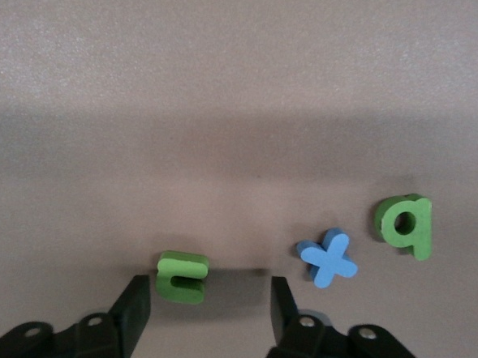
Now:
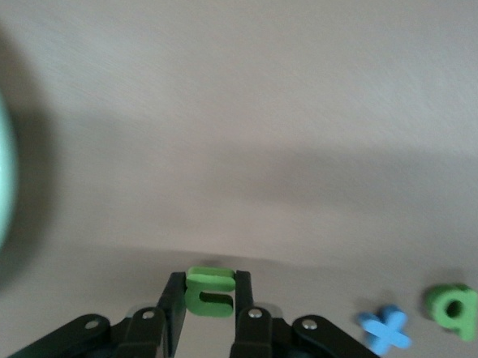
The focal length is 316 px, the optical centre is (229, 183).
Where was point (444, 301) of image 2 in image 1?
[392, 215]
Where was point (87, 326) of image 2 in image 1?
on the gripper
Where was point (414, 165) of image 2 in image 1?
[342, 48]
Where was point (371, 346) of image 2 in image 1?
[314, 279]
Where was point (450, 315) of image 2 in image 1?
[400, 231]
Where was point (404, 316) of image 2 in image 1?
[348, 239]
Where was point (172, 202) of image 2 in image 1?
[43, 128]
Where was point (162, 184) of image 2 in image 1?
[26, 104]
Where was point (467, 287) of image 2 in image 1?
[419, 196]
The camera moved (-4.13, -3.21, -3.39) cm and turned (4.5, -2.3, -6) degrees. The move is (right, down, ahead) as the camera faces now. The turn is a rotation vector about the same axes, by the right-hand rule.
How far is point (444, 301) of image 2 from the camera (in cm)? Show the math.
In image 1: (392, 215)
Lens distortion: small
With the camera's turn undone = (392, 215) rotated by (-4.5, 2.3, 6) degrees = (405, 260)
Disparity in y = 260 - 301 = -41 px
Pixels from centre = 260 - 183 = 77 px
Depth = (focal length * move down - pixels from centre * move ahead) / disparity = (316 * (-3.21) - 77 * (-3.39)) / (-41) = (-1014.36 - (-261.03)) / (-41) = -753.33 / (-41) = 18.4 cm
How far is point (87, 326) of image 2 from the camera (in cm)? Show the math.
In image 1: it moves with the camera, so can't triangulate
Depth by eye ~ 10.8 cm
